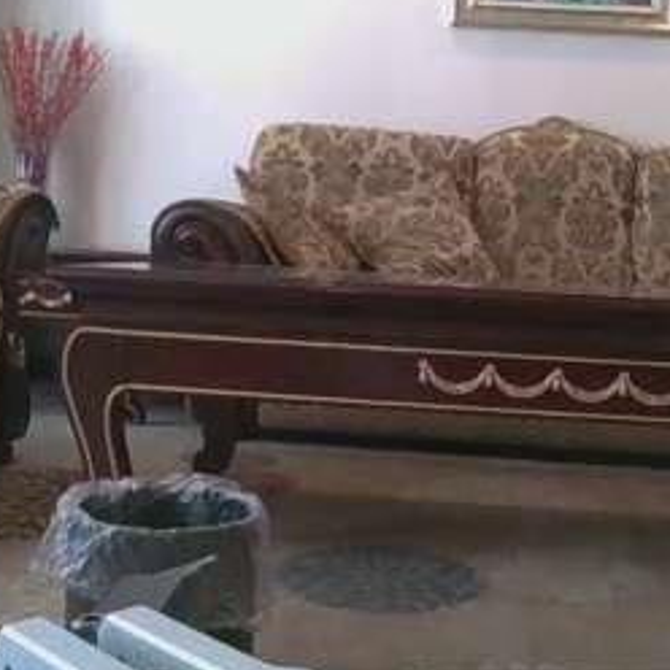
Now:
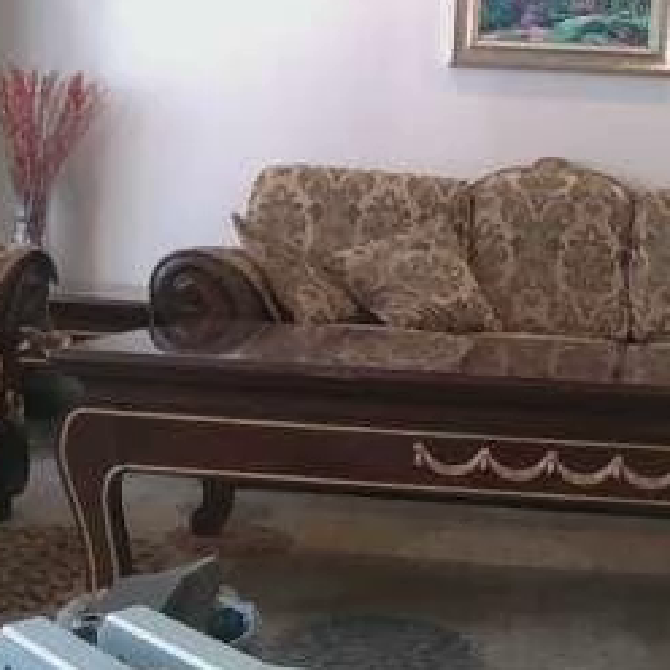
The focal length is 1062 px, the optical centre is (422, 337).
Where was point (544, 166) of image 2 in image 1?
[547, 125]
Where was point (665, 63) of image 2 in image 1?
[668, 23]
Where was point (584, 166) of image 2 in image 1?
[587, 125]
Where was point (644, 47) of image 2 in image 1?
[647, 6]
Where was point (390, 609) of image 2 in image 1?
[394, 541]
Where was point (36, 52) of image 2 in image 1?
[37, 13]
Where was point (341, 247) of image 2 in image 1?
[343, 203]
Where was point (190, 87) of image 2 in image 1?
[191, 49]
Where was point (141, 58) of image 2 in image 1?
[142, 19]
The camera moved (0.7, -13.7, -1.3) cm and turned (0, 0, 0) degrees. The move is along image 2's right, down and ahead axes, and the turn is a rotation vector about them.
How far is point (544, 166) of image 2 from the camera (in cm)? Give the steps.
Same point in image 1: (547, 125)
Lens distortion: small
Without the rotation = (547, 125) rotated by (0, 0, 0) degrees = (547, 125)
Parallax in y = 125 − 166 = -41 px
Pixels from centre = 125 − 337 = -212 px
Depth = (focal length × move down − pixels from centre × move ahead) ÷ parallax = (1062 × (-13.7) − (-212) × (-1.3)) ÷ (-41) = (-14549.4 − 275.6) ÷ (-41) = -14825 ÷ (-41) = 361.6 cm
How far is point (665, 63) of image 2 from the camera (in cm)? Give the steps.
Same point in image 1: (668, 23)
Lens distortion: small
Without the rotation = (668, 23) rotated by (0, 0, 0) degrees = (668, 23)
Parallax in y = 23 − 63 = -40 px
Pixels from centre = 23 − 337 = -314 px
Depth = (focal length × move down − pixels from centre × move ahead) ÷ parallax = (1062 × (-13.7) − (-314) × (-1.3)) ÷ (-40) = (-14549.4 − 408.2) ÷ (-40) = -14957.6 ÷ (-40) = 373.9 cm
